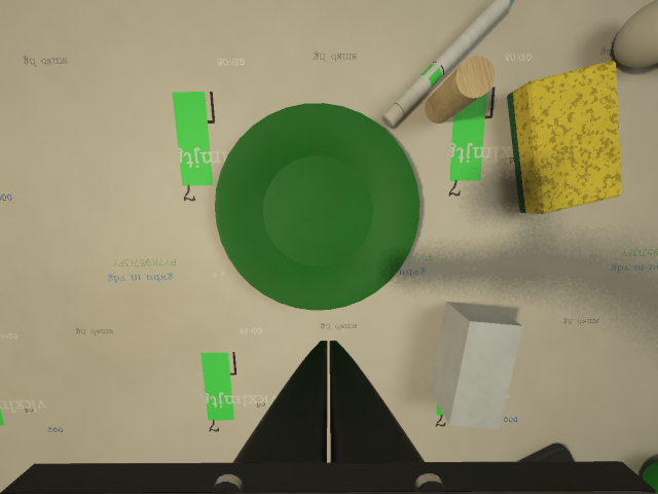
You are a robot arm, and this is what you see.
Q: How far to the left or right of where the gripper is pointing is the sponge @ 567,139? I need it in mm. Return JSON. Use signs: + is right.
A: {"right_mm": 195}
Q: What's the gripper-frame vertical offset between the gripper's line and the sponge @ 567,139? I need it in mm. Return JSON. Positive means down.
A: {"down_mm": -116}
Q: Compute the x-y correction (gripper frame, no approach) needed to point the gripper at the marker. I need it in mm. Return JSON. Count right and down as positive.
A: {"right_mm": 96, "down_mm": -180}
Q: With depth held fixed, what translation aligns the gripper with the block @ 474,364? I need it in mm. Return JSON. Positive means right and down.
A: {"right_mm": 126, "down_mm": 73}
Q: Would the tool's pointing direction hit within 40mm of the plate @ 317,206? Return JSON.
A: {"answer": false}
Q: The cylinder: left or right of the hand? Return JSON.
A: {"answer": "right"}
